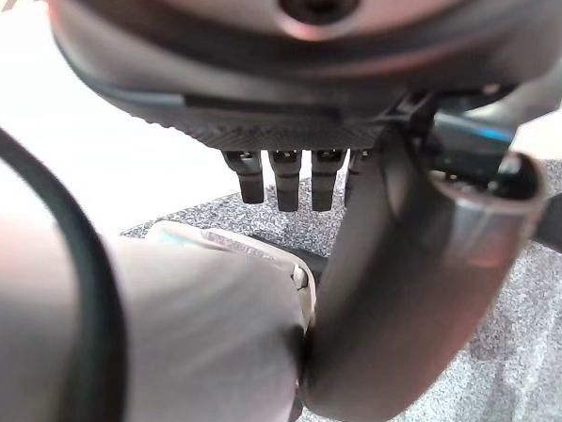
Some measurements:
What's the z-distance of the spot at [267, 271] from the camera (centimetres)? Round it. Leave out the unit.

11

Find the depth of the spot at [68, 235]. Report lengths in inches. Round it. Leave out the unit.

3

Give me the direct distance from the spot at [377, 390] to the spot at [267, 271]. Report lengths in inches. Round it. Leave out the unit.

2

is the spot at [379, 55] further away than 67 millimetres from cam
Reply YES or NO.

NO.

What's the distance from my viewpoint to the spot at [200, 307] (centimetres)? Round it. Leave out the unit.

8

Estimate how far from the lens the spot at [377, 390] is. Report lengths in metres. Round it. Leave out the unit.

0.09

